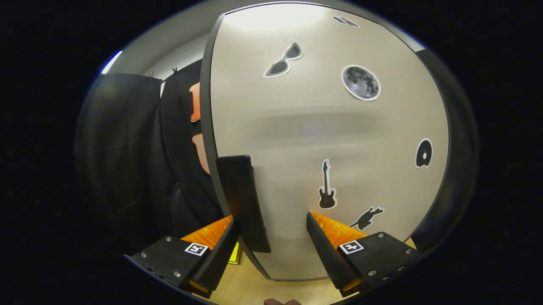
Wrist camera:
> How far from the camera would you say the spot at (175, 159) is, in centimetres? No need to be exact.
I'd say 86 cm.
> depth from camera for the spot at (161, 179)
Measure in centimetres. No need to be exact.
It's about 75 cm away.
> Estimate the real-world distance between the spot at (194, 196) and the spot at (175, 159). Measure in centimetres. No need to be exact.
Straight line: 36 cm.
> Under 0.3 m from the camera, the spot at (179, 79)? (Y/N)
N
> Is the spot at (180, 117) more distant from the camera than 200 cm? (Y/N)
N
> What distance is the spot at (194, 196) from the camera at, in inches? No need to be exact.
36 in or so.
